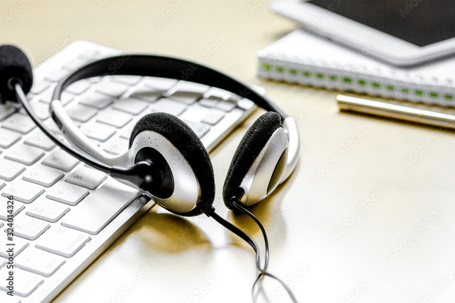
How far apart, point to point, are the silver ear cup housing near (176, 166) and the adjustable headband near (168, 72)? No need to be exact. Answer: 17 cm
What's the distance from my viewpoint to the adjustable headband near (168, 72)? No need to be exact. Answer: 60 cm
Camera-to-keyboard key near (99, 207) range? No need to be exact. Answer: 46 cm
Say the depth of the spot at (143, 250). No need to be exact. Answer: 45 cm
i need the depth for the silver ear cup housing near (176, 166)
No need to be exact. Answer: 44 cm
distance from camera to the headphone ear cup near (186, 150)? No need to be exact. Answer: 43 cm
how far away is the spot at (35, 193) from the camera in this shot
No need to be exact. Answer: 47 cm
